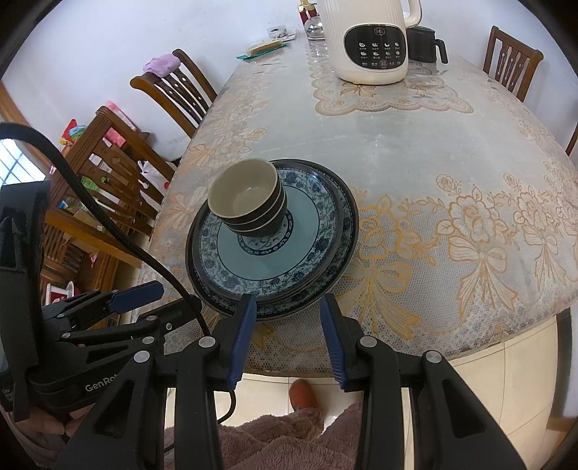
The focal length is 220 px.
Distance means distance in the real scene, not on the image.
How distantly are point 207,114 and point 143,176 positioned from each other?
0.32 metres

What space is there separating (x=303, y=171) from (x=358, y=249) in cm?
9.6

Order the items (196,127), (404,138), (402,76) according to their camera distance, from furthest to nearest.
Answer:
(196,127)
(402,76)
(404,138)

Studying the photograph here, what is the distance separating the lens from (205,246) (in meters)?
0.21

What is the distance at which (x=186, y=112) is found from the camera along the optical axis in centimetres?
79.7

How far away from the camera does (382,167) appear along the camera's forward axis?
225mm

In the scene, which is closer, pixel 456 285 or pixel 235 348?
pixel 235 348

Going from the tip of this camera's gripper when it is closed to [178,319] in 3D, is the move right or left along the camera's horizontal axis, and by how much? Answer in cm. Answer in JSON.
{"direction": "left", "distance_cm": 7.4}

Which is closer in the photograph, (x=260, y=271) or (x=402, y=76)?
(x=260, y=271)

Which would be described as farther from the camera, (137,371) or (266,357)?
(266,357)

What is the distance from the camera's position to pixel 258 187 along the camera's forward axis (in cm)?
18.0

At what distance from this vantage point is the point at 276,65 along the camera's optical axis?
50.4 centimetres

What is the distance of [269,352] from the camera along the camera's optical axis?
0.551 ft

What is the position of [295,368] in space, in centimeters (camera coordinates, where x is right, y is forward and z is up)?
(0.5, 15.7, -10.0)

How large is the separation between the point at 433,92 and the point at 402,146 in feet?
0.69

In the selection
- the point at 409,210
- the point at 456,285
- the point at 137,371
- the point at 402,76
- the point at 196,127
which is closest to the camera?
the point at 137,371

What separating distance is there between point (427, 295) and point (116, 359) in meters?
0.21

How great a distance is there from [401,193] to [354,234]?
0.08 m

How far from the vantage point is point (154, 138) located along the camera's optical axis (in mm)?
1352

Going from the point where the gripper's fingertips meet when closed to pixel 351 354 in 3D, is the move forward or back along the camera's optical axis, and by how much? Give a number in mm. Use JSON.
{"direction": "back", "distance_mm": 58}

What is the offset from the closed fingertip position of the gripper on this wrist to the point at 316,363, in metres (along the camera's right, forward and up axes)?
(0.020, 0.025, -0.058)

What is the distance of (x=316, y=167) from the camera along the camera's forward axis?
0.709ft

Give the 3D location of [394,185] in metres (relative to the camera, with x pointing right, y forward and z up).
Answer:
(0.110, 0.210, 0.060)

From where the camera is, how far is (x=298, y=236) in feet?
0.63

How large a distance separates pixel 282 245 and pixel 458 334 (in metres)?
0.17

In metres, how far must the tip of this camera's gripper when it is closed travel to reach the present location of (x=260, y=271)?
0.07

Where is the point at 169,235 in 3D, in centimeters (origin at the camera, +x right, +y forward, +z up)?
(-16.0, 26.7, 0.9)
